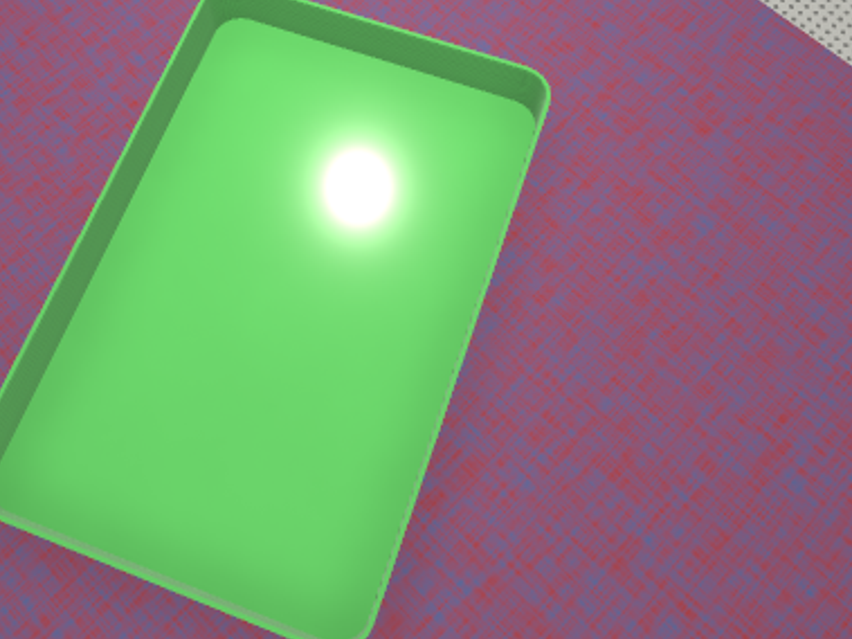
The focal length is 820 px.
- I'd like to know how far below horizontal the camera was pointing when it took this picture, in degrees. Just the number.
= 72
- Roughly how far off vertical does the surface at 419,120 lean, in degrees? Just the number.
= 90
